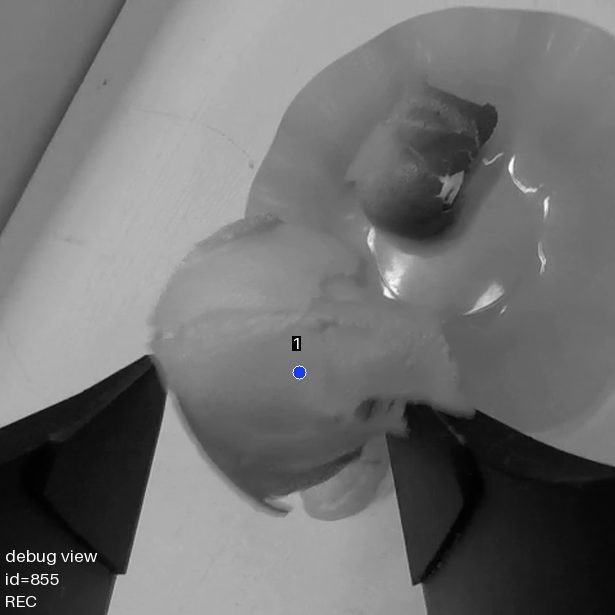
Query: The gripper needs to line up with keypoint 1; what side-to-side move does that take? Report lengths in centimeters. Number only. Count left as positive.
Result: -0.8
